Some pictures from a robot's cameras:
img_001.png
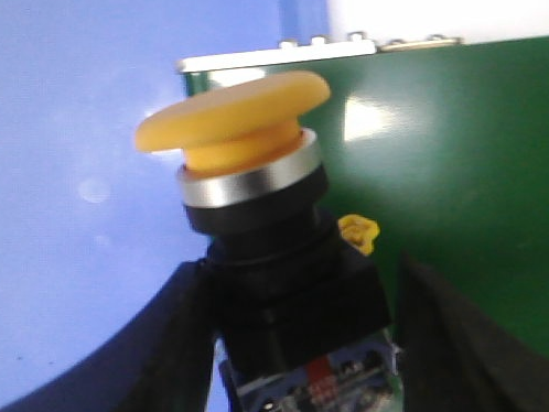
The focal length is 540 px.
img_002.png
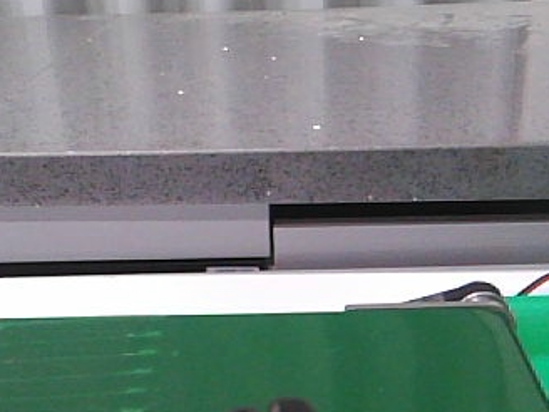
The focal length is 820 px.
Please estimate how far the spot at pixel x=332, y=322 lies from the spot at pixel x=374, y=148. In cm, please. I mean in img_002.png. roughly 17.9cm
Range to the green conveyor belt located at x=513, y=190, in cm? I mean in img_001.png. roughly 20.3cm
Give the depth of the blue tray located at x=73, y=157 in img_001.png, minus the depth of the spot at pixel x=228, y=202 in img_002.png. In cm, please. -22.9cm
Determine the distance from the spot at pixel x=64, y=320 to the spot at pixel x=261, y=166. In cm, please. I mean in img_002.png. roughly 18.7cm
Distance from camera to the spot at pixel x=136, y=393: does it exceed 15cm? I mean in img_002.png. yes
